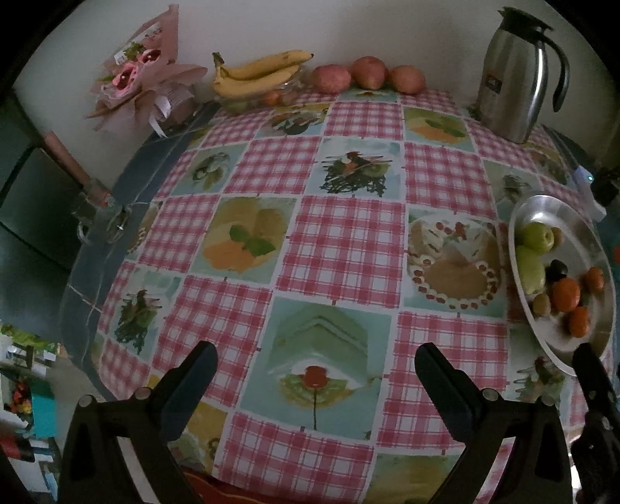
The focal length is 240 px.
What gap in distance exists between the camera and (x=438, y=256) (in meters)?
0.22

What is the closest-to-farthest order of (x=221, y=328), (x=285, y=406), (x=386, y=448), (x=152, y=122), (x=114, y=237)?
(x=386, y=448)
(x=285, y=406)
(x=221, y=328)
(x=114, y=237)
(x=152, y=122)

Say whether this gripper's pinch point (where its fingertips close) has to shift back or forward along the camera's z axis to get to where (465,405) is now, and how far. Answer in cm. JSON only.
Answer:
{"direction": "back", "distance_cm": 7.2}

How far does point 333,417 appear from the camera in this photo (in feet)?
0.57

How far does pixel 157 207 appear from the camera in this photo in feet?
1.10

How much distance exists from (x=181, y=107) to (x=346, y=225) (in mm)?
535

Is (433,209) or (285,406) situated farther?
(433,209)

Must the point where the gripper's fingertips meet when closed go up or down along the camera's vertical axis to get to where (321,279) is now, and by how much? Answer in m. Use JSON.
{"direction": "up", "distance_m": 0.028}

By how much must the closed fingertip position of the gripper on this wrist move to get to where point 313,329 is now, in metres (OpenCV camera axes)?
(0.000, 0.017, 0.084)

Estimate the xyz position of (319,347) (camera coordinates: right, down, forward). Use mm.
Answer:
(5, 66, 206)

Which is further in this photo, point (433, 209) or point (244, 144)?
point (244, 144)

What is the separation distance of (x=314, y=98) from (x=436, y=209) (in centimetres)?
34.3

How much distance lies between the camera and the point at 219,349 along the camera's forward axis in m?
0.22

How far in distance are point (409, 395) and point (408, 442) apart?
0.04 meters

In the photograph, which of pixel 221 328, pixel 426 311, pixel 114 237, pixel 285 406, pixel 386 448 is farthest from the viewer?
pixel 114 237

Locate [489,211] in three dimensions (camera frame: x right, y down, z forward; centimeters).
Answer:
(21.8, -7.6, 22.9)

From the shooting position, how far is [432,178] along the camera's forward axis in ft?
0.85

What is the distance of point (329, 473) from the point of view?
5.80 inches

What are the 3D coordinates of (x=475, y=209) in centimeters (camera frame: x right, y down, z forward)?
(19.5, -7.7, 23.4)

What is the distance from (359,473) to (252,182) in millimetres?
359

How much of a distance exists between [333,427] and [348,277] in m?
0.14

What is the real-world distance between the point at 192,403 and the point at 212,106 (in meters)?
0.68

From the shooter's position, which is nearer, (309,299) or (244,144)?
(309,299)

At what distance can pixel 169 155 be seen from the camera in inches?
16.00

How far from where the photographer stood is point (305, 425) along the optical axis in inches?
6.78

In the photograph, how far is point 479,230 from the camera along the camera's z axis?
223 mm

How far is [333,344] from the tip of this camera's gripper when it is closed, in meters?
0.08
